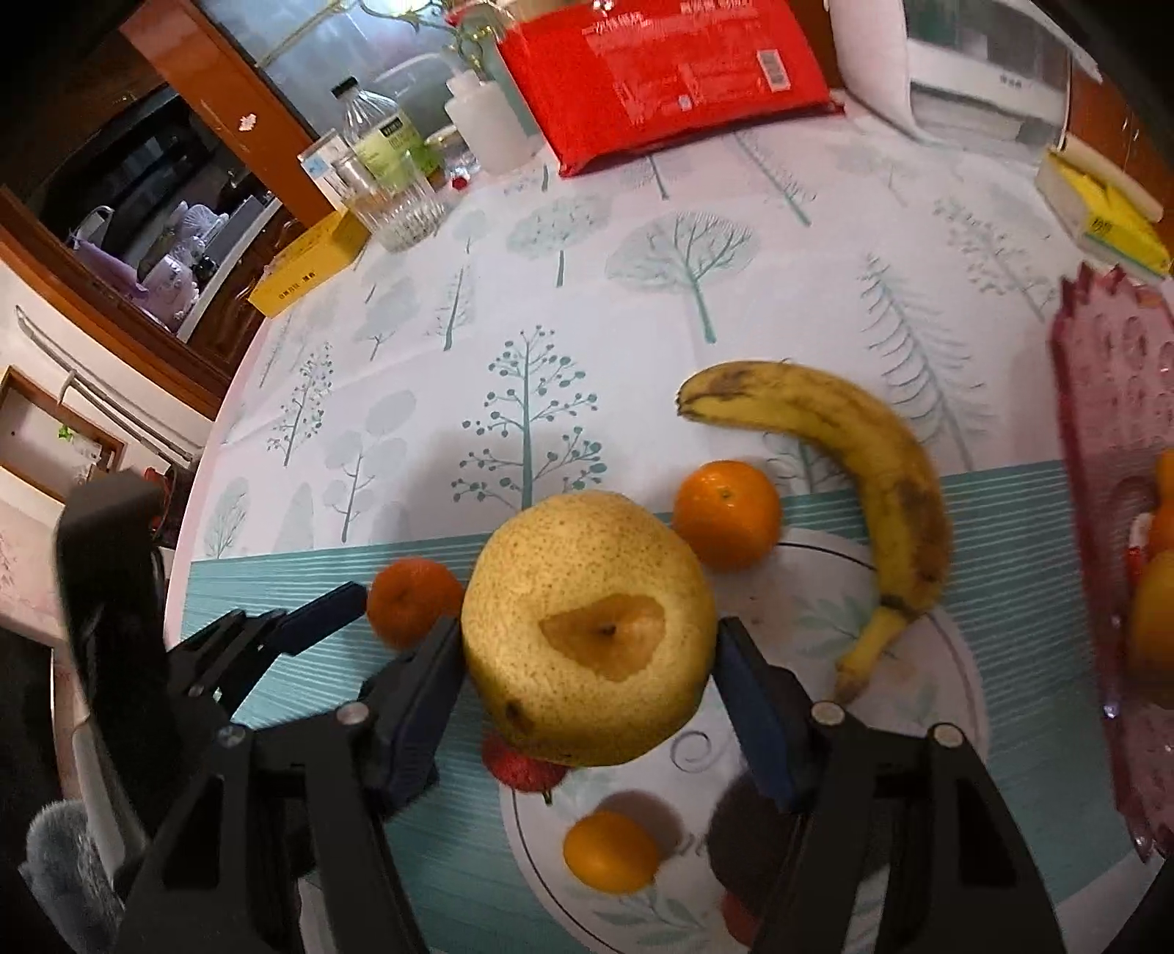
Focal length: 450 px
1. Reading the photo right to left like a line of Arabic text, do you come to the white plate seen at (805, 604) before or after the photo's centre?
[a] after [b] before
[b] before
2. Counting pixel columns from the left edge, does the white plate seen at (805, 604) come before the middle column?
[a] no [b] yes
[a] no
